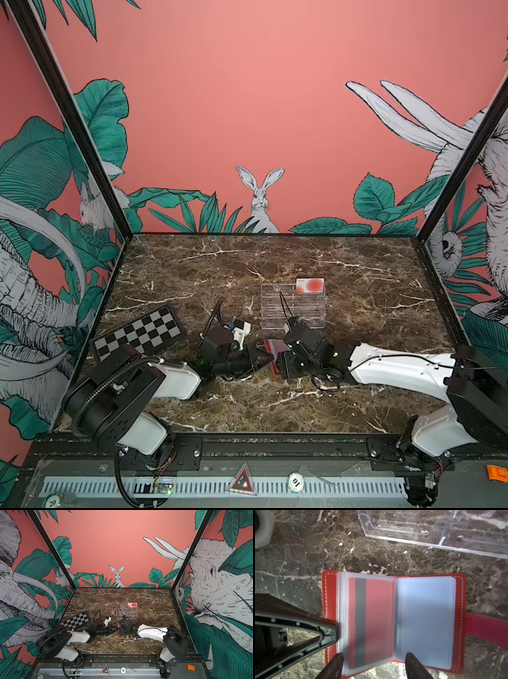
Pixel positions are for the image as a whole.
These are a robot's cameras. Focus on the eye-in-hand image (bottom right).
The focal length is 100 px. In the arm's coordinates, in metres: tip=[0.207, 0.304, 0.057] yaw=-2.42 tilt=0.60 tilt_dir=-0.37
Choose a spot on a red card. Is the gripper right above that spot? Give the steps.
Red card: pixel (375, 621)
Where the gripper would land: (373, 655)
Error right in the image ~ 0.002 m
Error up in the image ~ 0.033 m
Image right, in the arm's axes = (cos(yaw), sin(yaw)) = (cos(-2.42), sin(-2.42)) = (-0.751, -0.661)
Image up, in the arm's axes = (-sin(yaw), cos(yaw)) = (0.661, -0.751)
Move = error right * image right + error up * image up = 0.002 * (-0.751, -0.661) + 0.033 * (0.661, -0.751) = (0.020, -0.026) m
New position = tip + move = (0.207, 0.304) + (0.020, -0.026) = (0.227, 0.278) m
Length of the move = sqrt(0.020**2 + (-0.026)**2) = 0.033 m
Lined up (within 0.02 m)? 0.033 >= 0.02, so no
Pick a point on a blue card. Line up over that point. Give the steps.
Blue card: pixel (425, 621)
Where the gripper would land: (373, 655)
Error right in the image ~ 0.053 m
Error up in the image ~ 0.030 m
Image right, in the arm's axes = (cos(yaw), sin(yaw)) = (cos(-2.42), sin(-2.42)) = (-0.751, -0.661)
Image up, in the arm's axes = (-sin(yaw), cos(yaw)) = (0.661, -0.751)
Move = error right * image right + error up * image up = 0.053 * (-0.751, -0.661) + 0.030 * (0.661, -0.751) = (-0.020, -0.058) m
New position = tip + move = (0.207, 0.304) + (-0.020, -0.058) = (0.187, 0.246) m
Length of the move = sqrt((-0.020)**2 + (-0.058)**2) = 0.061 m
Lined up before the move (within 0.02 m)? 0.061 >= 0.02, so no
